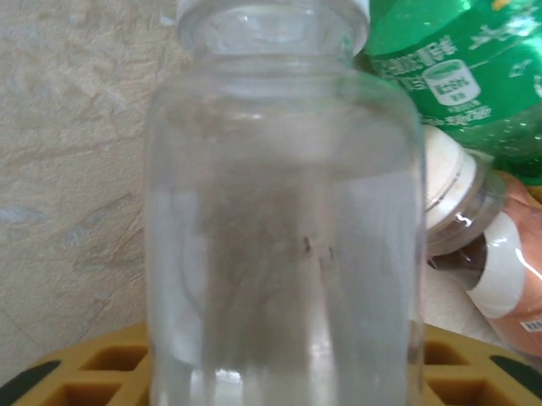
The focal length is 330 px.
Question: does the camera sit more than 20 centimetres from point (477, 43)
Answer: no

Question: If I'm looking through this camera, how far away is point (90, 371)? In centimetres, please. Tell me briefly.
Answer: Depth: 6.2 centimetres.

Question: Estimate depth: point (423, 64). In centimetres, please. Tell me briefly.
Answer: Somewhere near 8.5 centimetres.

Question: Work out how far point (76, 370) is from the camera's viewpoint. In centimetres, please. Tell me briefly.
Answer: 6.3 centimetres or so.

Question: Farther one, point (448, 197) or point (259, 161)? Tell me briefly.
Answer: Point (448, 197) is the more distant one.

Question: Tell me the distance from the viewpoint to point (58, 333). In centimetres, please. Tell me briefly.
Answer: Approximately 9.3 centimetres.

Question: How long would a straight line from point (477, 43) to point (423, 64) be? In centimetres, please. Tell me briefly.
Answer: Straight line: 1.2 centimetres.

